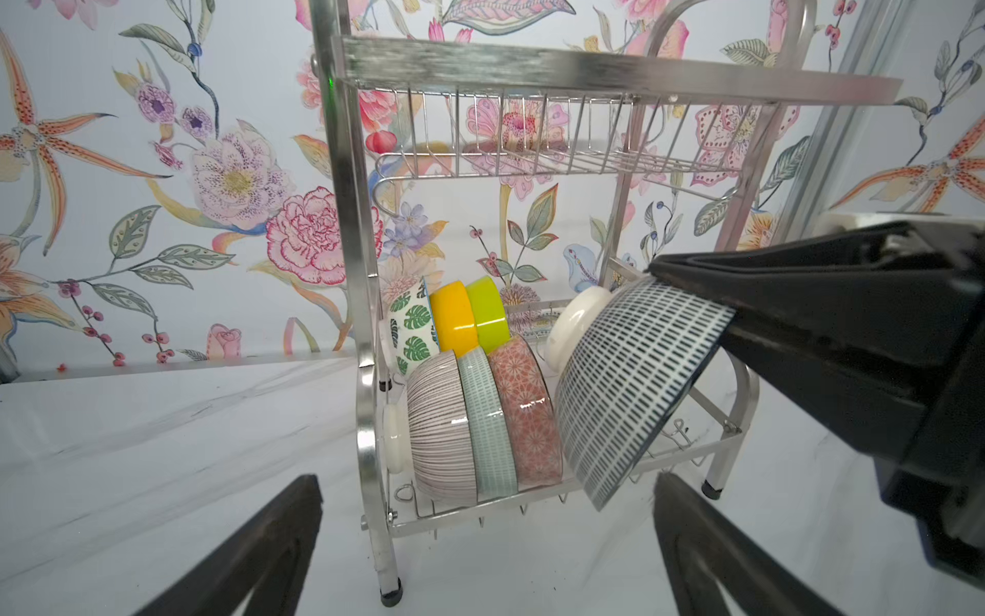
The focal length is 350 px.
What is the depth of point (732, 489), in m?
0.348
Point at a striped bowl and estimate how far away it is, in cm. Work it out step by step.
Pixel: (436, 399)
Edge pixels: (409, 435), (468, 426)
Span in the image = sqrt((468 - 409)^2 + (435 - 426)^2) = 60 px
Actual span: about 4.2 cm
Depth = focal length * actual span / span in the image = 350 * 4.2 / 60 = 24.5 cm
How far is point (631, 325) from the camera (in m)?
0.128
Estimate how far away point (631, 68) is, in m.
0.144
